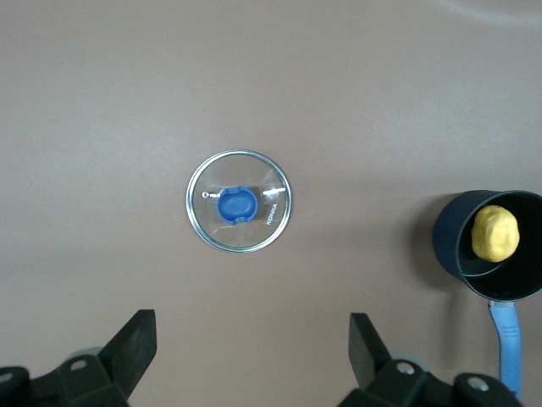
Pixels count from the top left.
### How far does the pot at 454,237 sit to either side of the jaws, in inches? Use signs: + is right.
11.3

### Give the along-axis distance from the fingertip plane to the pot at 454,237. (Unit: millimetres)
338

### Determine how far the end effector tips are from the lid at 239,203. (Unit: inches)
13.1

